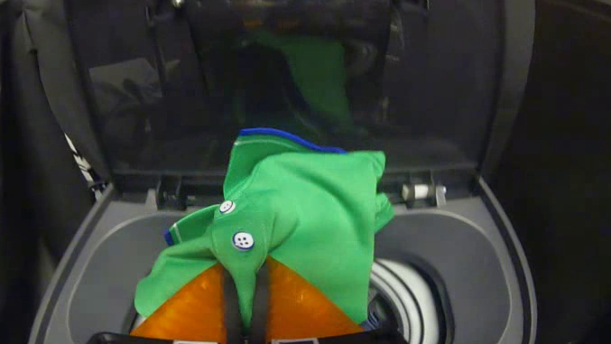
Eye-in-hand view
What is the depth value of the washing machine at (85, 277)? Tell me briefly.
About 163 millimetres.

What is the depth value of the spot at (38, 144)? Tell me briefly.
About 488 millimetres.

What is the depth value of the spot at (447, 134)? Tell me briefly.
About 230 millimetres.

What is the depth value of the spot at (54, 22)? Tell me briefly.
About 394 millimetres.

What is the depth value of the spot at (470, 103)? Tell me briefly.
About 212 millimetres.

What is the depth value of the spot at (171, 218)? Tell me briefly.
About 219 millimetres.

How far does the spot at (50, 194) lie from the point of view of this shot? Answer in a sentence.
It's roughly 553 millimetres from the lens.

Along the viewing direction, how far away is the spot at (34, 287)? Tell me briefly.
Close to 453 millimetres.

